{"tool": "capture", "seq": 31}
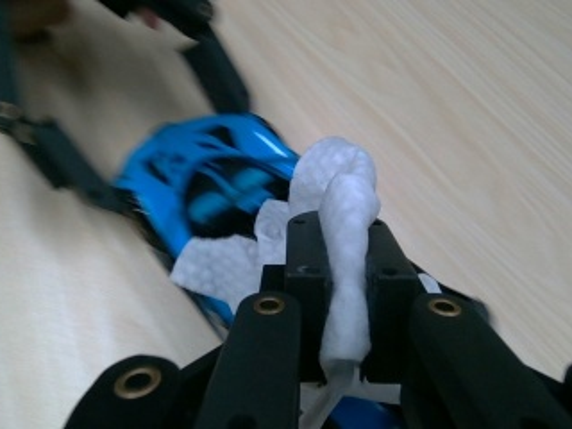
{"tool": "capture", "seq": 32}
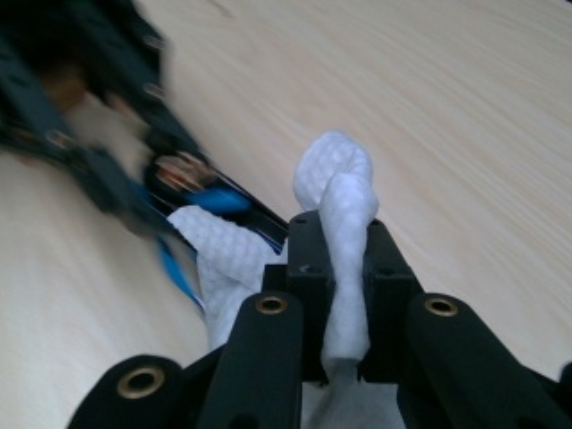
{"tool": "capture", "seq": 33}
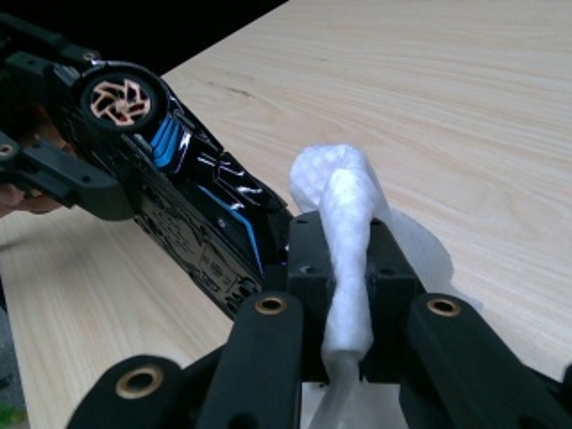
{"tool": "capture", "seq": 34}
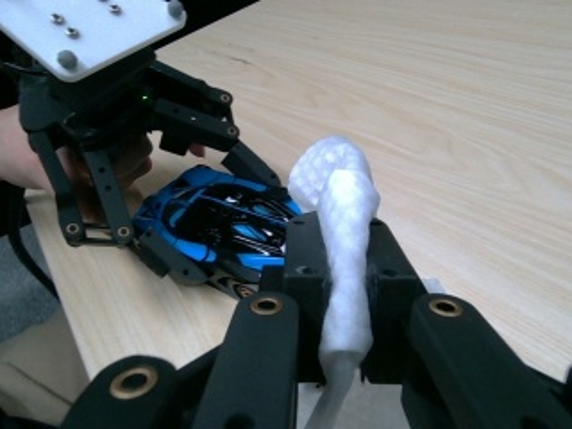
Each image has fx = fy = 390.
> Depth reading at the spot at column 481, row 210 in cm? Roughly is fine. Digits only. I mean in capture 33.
20
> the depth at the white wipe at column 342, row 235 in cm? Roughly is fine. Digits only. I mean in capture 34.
9
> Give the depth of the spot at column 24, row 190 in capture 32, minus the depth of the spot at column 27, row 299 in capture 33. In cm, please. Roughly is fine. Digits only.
-6
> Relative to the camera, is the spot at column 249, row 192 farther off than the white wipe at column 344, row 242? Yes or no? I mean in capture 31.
Yes.
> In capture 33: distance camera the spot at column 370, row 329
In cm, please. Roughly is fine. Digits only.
8
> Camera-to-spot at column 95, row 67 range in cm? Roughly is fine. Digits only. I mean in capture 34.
16
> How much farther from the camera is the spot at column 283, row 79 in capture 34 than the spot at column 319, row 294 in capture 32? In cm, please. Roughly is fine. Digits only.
31
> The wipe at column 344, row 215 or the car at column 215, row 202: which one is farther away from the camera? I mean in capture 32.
car
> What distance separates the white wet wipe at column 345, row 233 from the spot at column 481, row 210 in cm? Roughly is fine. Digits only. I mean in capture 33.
14
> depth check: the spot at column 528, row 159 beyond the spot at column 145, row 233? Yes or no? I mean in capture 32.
Yes.
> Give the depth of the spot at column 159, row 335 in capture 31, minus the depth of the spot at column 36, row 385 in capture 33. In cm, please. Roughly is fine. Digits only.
-7
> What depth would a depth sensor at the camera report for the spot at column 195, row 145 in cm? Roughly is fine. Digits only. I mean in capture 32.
16
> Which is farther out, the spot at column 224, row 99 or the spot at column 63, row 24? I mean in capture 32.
spot at column 224, row 99
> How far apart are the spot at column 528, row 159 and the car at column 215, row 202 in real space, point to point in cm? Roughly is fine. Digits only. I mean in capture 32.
21
